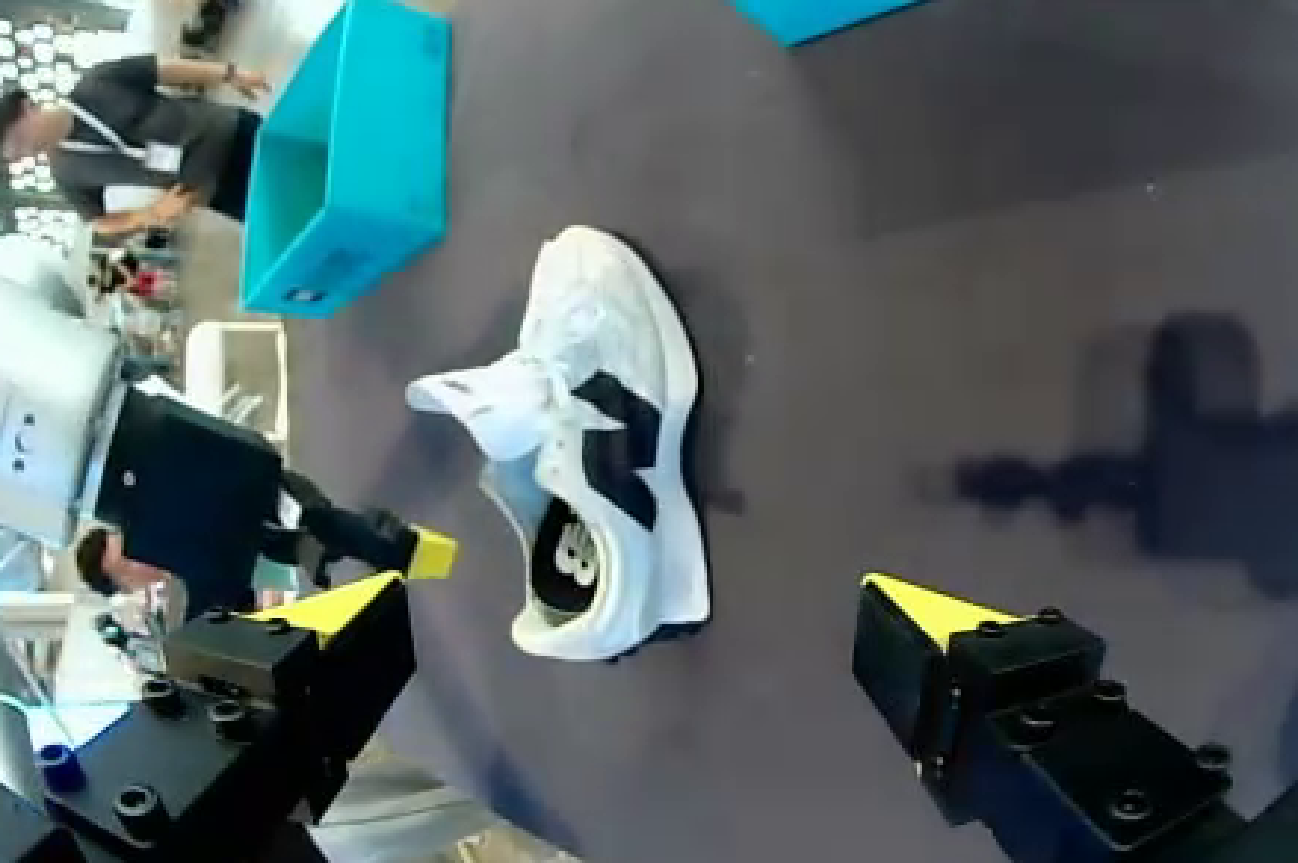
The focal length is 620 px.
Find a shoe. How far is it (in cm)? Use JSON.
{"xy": [578, 418], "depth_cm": 36.2}
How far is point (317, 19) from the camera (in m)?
3.79
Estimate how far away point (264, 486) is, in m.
0.22
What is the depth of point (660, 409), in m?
0.39
